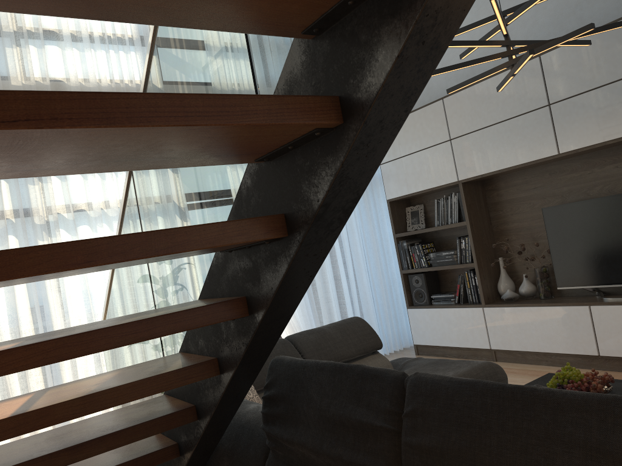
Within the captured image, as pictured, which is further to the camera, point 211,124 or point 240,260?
point 240,260

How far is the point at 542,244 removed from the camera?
4.73 meters

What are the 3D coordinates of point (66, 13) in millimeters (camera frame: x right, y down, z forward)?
(-343, -308, 755)

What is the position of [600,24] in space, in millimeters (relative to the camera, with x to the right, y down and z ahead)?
(2208, -1592, 4110)

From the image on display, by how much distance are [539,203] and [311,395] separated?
3.84m

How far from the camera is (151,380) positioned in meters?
1.46

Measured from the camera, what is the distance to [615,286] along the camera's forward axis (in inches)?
162

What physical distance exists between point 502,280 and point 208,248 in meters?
4.37

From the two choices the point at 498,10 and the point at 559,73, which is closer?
the point at 498,10

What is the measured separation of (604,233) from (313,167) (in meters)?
3.82

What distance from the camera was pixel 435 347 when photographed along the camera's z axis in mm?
5525

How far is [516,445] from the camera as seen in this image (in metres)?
0.96

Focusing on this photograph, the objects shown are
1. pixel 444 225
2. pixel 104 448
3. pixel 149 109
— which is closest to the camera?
pixel 149 109

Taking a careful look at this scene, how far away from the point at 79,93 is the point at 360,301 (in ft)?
17.7

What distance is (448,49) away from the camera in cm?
530

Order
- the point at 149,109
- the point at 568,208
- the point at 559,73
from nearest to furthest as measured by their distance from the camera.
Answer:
the point at 149,109, the point at 559,73, the point at 568,208

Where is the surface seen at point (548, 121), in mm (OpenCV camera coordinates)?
(1845, -872, 4190)

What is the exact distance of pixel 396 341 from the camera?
604 cm

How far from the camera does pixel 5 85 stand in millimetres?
4280

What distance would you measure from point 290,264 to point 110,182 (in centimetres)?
375

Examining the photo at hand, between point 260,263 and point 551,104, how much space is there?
144 inches

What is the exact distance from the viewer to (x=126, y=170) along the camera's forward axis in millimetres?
1027

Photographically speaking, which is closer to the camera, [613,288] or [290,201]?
[290,201]
